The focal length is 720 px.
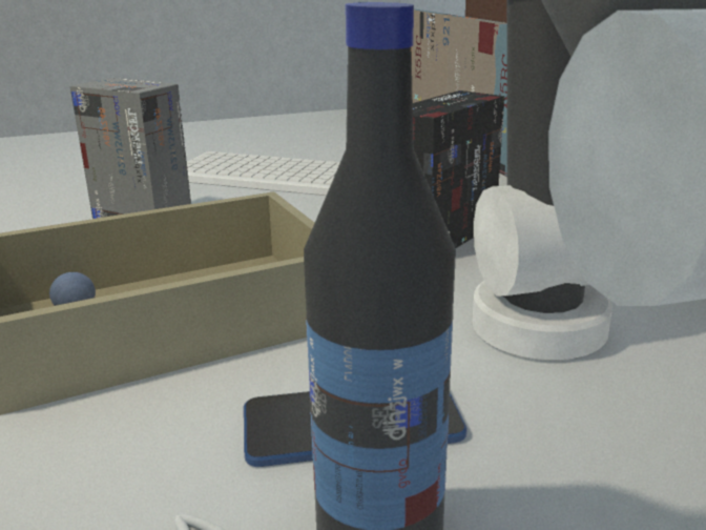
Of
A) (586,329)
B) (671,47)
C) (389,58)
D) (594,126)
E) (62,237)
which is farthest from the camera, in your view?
(62,237)

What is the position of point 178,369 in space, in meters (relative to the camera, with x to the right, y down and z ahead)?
(-0.146, 0.088, 0.610)

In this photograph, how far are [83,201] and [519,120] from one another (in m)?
0.68

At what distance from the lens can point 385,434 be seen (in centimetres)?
35.7

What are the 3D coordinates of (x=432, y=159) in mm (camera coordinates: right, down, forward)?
(84, -112, 756)

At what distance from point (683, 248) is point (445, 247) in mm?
148

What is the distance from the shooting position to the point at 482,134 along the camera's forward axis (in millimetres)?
831

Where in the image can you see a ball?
(71, 288)

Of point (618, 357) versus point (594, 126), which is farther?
point (618, 357)

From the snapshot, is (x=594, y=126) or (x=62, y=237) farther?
(x=62, y=237)

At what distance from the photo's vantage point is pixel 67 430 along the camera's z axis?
0.54m

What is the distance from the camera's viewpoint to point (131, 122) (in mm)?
807

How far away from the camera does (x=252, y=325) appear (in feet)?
2.06

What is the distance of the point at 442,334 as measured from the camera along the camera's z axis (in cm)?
35.1

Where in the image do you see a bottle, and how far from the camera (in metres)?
[379,302], 0.327 metres

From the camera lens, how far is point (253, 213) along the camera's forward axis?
79.9 cm

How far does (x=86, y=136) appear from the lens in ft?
2.77

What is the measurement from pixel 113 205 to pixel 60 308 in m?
0.34

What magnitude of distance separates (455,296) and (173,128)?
383mm

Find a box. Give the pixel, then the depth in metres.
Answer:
(131, 145), 0.819 metres
